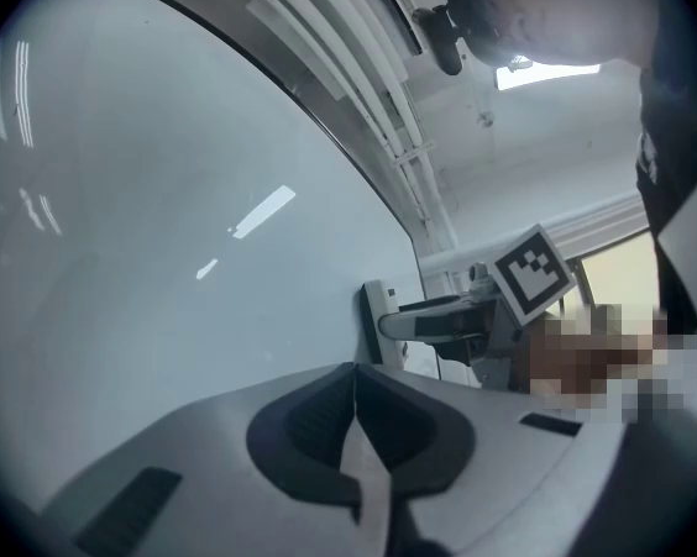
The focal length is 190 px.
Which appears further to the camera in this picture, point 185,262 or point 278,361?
point 278,361

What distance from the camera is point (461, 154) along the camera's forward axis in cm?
191.1

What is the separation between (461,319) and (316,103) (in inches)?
64.80

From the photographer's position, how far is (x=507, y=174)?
1.84m

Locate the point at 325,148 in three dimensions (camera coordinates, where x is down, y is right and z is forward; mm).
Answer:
(-215, -39, 269)

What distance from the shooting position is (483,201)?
1.94 m

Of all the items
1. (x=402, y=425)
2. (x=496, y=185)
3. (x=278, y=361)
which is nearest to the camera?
(x=402, y=425)

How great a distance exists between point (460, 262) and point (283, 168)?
1.98 metres

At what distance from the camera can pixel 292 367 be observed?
0.13 meters

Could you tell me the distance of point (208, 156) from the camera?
103 mm

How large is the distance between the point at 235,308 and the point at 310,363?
0.07m

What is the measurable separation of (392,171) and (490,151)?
1405mm

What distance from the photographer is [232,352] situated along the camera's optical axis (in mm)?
96

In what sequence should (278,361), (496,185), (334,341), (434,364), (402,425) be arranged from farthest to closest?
(496,185)
(434,364)
(334,341)
(278,361)
(402,425)

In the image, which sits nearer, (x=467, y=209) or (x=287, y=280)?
(x=287, y=280)

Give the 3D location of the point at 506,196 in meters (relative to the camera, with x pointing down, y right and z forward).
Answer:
(-1.033, 2.007, 1.806)

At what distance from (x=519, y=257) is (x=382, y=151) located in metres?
2.19

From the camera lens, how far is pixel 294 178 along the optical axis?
184 millimetres

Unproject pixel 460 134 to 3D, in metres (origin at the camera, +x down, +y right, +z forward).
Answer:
(-1.724, 1.324, 1.650)

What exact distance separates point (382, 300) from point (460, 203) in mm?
2544

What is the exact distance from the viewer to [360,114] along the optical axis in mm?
1367

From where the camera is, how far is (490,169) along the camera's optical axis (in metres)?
1.97

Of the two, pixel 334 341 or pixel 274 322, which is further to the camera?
pixel 334 341
